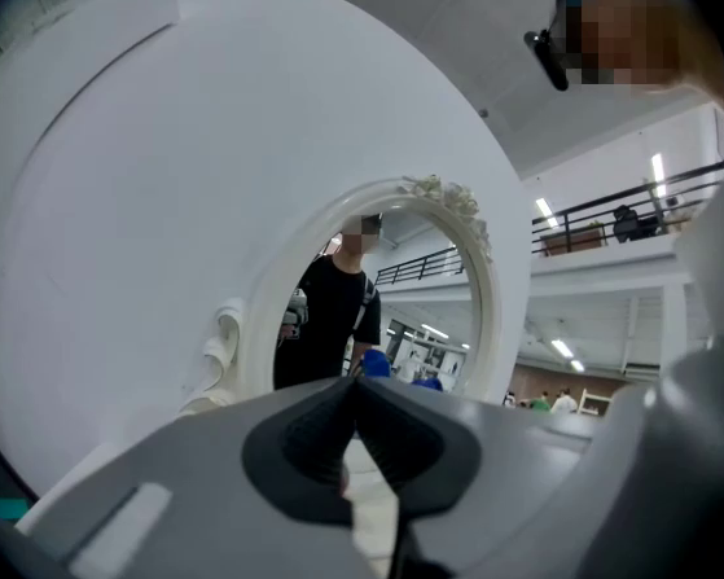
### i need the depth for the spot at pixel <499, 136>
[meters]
Roughly 2.858 meters.

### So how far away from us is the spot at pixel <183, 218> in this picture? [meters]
Roughly 0.222 meters.

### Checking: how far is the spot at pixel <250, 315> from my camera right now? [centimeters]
Roughly 24.5 centimeters.

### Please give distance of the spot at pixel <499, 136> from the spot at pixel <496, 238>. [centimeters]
Roughly 441.1 centimeters.

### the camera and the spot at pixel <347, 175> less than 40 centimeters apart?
Yes.

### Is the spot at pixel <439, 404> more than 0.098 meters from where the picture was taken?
No.

